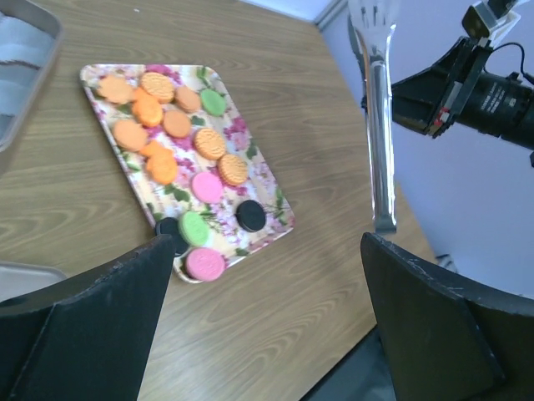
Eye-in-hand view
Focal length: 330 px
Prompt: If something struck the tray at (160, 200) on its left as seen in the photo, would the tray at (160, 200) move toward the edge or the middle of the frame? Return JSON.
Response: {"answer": "the middle"}

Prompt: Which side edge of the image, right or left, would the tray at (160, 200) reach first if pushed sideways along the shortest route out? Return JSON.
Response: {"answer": "left"}

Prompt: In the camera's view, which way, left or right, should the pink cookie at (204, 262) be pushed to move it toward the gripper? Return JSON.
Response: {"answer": "right"}

